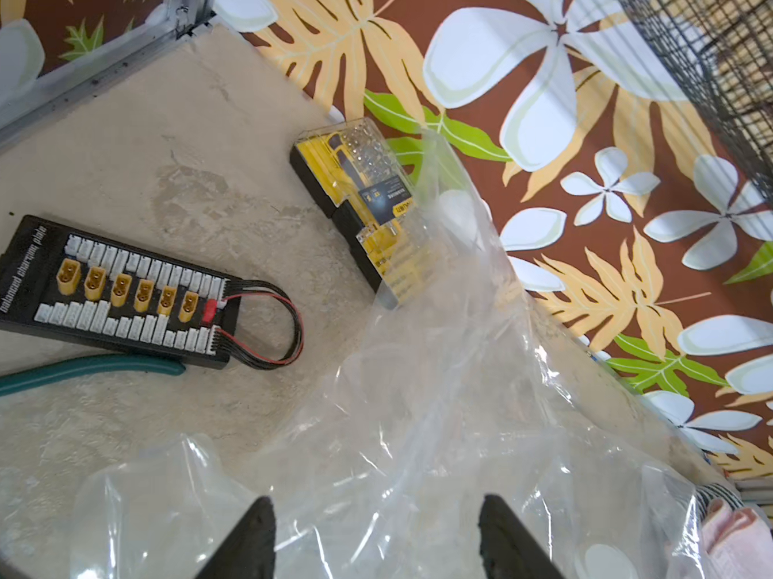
Swinging the camera left or right would put the black multi-port charging board at (x=103, y=296) closer to the centre of view. Which is it?
Options: right | left
Answer: left
With pixel columns counted from the left edge, is the centre column minus the black multi-port charging board at (x=103, y=296)'s column positive or negative?
Options: negative | positive
Answer: positive
